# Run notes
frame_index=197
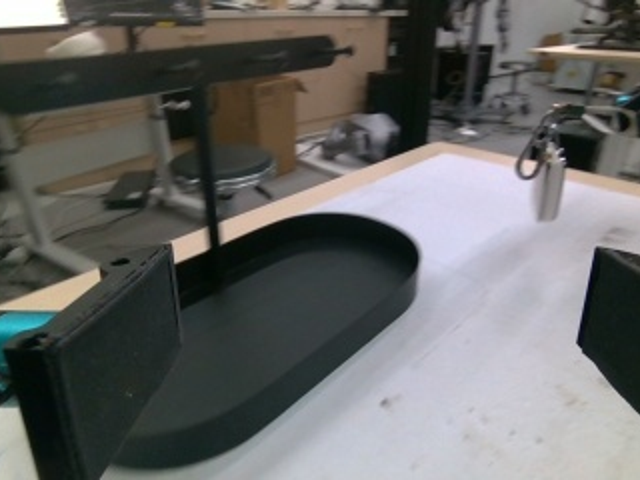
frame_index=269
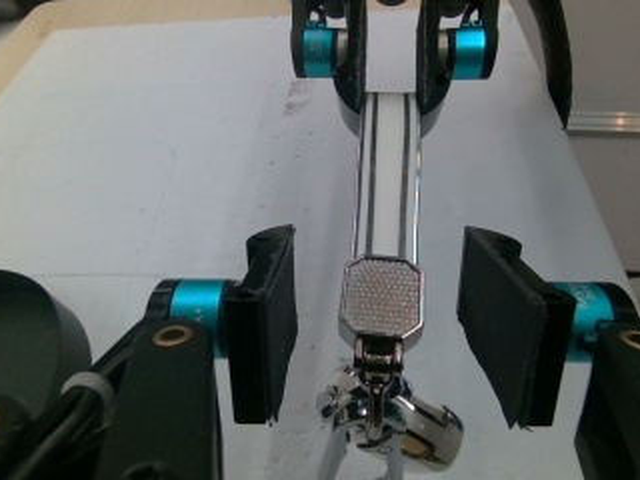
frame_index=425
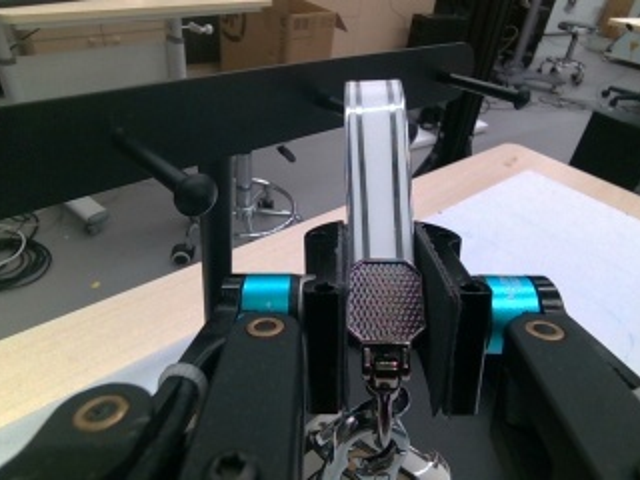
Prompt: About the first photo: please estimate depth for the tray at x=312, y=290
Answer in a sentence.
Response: From where the picture was taken, the tray at x=312, y=290 is about 376 mm away.

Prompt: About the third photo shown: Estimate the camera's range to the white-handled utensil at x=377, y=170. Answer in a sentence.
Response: Measured from the camera, the white-handled utensil at x=377, y=170 is 101 mm away.

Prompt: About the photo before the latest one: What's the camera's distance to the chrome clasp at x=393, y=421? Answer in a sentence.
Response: The distance between the lens and the chrome clasp at x=393, y=421 is 105 mm.

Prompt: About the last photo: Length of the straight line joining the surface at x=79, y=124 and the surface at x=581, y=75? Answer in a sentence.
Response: The straight-line distance between the surface at x=79, y=124 and the surface at x=581, y=75 is 4185 mm.

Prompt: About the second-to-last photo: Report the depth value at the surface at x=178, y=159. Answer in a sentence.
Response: Seen from the camera, the surface at x=178, y=159 lies at a depth of 347 mm.

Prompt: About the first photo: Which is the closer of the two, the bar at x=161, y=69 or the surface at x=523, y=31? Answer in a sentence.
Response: Checking the bar at x=161, y=69 against the surface at x=523, y=31, the one with less depth is the bar at x=161, y=69.

